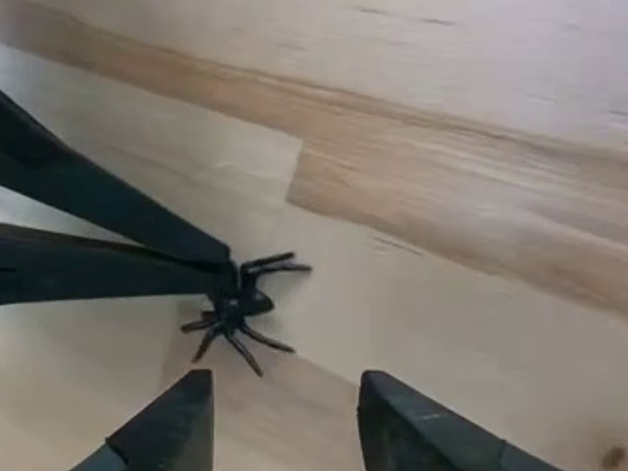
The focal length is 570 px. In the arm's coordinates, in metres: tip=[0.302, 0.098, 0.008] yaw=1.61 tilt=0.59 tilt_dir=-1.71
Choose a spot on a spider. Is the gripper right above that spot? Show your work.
Spider: at (242, 307)
Going straight down, the gripper lands at: (334, 379)
Gap right in the picture ≈ -0.022 m
Gap up in the picture ≈ 0.013 m
Picture right, in the arm's axes = (cos(yaw), sin(yaw)) = (cos(1.61), sin(1.61)) = (-0.039, 0.999)
Picture up, in the arm's axes = (-sin(yaw), cos(yaw)) = (-0.999, -0.039)
Move = gap right * picture right + gap up * picture up = -0.022 * (-0.039, 0.999) + 0.013 * (-0.999, -0.039) = (-0.012, -0.022) m
Target = tip + move = (0.302, 0.098) + (-0.012, -0.022) = (0.290, 0.076) m
Length of the move = sqrt((-0.012)^2 + (-0.022)^2) = 0.025 m
Lined up (within 0.02 m)? 0.025 >= 0.02, so no
